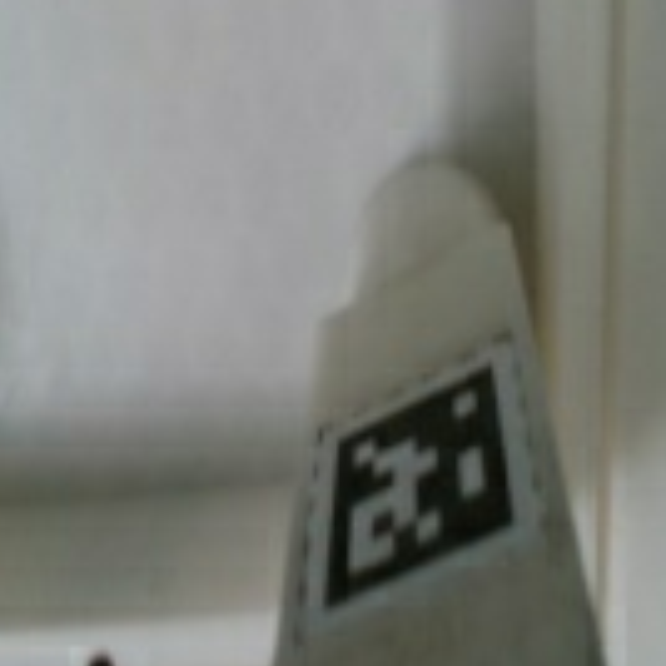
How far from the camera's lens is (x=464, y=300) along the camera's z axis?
0.107 meters

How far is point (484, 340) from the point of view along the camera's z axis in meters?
0.099

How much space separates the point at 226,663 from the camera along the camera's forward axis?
0.137 metres

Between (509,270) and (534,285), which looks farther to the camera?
(534,285)

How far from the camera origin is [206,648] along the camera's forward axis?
0.137 m

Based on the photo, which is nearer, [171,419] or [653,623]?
[653,623]

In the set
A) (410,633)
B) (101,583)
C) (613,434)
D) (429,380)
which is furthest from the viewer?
(101,583)

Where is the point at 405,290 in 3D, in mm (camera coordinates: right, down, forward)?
(11, -4, 116)

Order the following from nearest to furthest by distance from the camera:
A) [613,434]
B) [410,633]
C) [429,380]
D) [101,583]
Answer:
[410,633] → [429,380] → [613,434] → [101,583]

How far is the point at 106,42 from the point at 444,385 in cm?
7.7

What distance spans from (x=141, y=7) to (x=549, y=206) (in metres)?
0.072

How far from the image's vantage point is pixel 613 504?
0.124m

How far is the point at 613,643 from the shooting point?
130 millimetres

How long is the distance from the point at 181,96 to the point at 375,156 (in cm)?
3.5

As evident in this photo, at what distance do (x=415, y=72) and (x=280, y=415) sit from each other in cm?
4.6

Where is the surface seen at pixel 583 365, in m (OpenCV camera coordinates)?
(0.039, 0.003, 0.119)

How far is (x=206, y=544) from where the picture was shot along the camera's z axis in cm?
14.7

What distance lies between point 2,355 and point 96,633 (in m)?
0.039

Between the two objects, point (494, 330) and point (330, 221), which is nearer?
point (494, 330)

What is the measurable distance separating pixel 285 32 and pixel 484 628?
0.084 metres

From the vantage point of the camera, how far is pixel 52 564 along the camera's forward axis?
0.489 feet

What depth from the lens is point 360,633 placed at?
0.249ft

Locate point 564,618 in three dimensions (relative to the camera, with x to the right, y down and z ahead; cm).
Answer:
(2.0, 1.4, 6.7)
